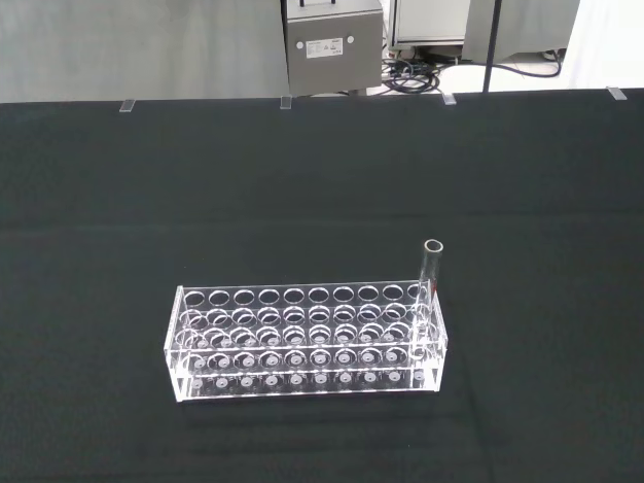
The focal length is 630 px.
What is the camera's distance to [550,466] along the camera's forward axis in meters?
0.547

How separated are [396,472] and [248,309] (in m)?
0.203

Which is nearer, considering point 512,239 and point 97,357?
point 97,357

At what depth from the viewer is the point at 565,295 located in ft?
2.310

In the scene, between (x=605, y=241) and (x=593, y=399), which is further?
(x=605, y=241)

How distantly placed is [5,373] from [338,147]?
1.750ft

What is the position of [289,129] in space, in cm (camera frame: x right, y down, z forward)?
(-5.0, -17.5, 97.8)

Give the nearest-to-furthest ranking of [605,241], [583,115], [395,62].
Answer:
[605,241]
[583,115]
[395,62]

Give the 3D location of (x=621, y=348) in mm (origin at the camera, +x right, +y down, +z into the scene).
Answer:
(307, 110, 647)

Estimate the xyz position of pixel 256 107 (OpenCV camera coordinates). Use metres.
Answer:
(-0.106, -0.219, 1.027)

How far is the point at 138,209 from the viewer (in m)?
0.819

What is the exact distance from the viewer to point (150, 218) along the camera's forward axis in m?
0.805

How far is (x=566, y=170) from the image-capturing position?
2.933 ft

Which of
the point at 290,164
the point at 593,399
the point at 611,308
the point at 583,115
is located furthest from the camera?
the point at 583,115

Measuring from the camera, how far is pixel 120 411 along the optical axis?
0.587m

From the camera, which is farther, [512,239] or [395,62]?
[395,62]

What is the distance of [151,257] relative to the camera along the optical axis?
749 mm

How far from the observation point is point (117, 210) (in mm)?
817

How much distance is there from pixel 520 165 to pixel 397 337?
1.358 ft

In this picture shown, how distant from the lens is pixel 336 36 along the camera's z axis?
2084 millimetres

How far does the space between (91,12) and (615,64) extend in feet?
4.665

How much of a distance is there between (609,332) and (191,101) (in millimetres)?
712

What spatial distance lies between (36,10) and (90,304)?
1193mm
